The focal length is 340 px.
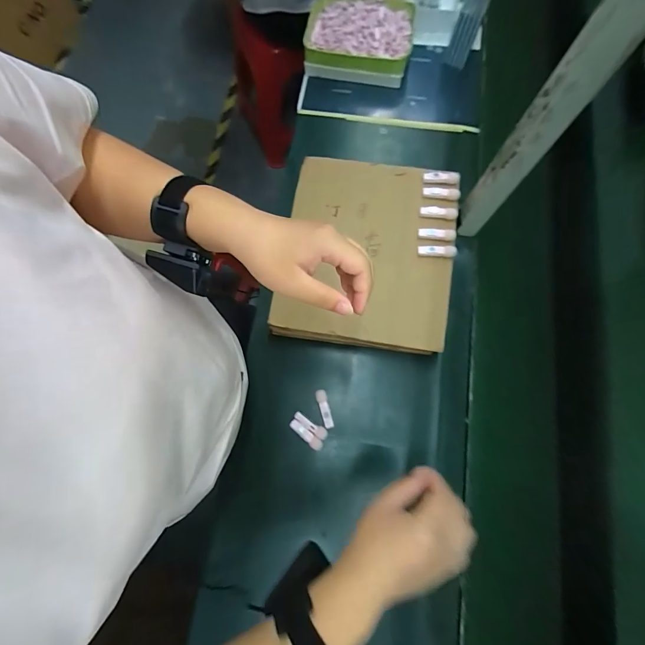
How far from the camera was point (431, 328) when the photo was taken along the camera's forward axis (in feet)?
1.87

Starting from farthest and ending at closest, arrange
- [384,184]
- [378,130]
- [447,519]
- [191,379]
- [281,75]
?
[281,75], [378,130], [384,184], [447,519], [191,379]

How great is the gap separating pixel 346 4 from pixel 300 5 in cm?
33.6

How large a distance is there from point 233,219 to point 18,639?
27.6 cm

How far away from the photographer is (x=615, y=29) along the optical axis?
1.043 ft

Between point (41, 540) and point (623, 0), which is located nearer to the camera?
point (41, 540)

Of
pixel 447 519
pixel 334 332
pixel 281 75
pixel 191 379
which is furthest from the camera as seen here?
pixel 281 75

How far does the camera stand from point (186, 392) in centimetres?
27.4

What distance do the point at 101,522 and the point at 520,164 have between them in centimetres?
60.4

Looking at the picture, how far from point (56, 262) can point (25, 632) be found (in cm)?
18.2

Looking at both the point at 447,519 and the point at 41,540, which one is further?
the point at 447,519

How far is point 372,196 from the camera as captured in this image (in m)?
0.64

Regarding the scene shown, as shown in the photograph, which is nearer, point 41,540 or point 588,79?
point 41,540

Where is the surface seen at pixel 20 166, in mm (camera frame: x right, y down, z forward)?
(-164, -85, 187)

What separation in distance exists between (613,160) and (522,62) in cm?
87.2

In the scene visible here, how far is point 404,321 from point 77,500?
0.49 metres

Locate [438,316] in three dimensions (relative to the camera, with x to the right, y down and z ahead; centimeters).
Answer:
(19.4, -1.0, 57.4)

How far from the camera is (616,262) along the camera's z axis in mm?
656

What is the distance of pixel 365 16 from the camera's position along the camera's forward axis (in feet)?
2.44

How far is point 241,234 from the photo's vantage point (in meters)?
0.29

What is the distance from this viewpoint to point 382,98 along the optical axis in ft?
2.59

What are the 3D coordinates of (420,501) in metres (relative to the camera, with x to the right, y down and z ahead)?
(0.090, 0.165, 0.318)

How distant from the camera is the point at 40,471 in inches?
6.82
